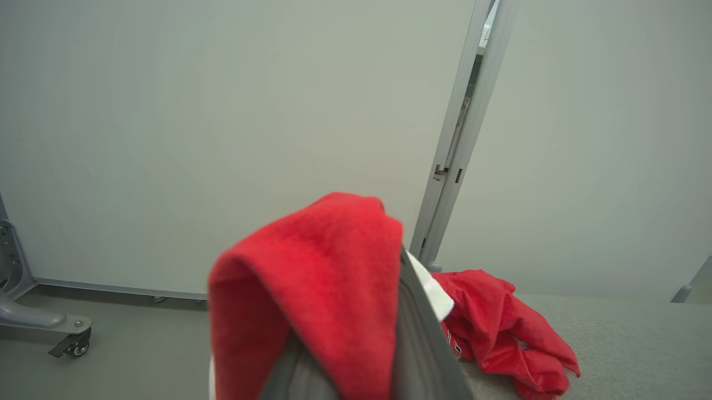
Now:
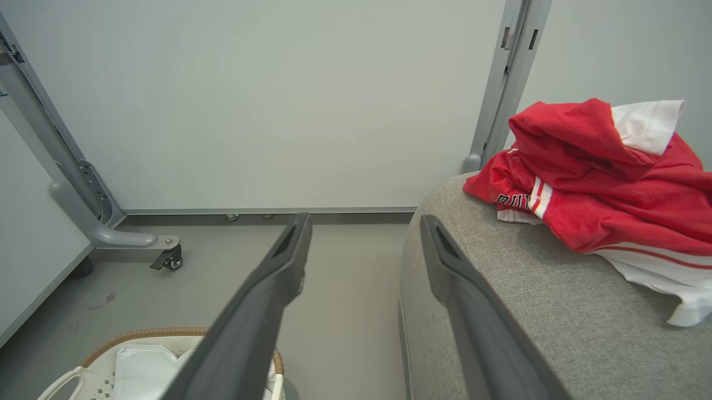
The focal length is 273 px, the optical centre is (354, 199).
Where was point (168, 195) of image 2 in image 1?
[91, 269]
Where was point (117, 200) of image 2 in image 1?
[30, 266]
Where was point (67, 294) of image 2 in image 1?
out of view
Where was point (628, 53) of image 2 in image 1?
[532, 193]
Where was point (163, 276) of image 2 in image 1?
[62, 365]
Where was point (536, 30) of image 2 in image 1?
[461, 169]
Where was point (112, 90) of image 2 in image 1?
[61, 159]
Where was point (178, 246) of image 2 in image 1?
[87, 331]
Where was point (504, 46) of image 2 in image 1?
[435, 178]
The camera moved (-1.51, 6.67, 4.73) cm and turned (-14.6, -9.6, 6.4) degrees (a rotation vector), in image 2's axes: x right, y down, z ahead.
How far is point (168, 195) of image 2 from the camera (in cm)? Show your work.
In image 1: (91, 269)
Lens distortion: too large to triangulate
Depth by eye ~ 73.4 cm
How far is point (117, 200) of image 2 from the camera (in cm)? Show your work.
In image 1: (30, 266)
Lens distortion: too large to triangulate
Depth by eye ~ 74.2 cm
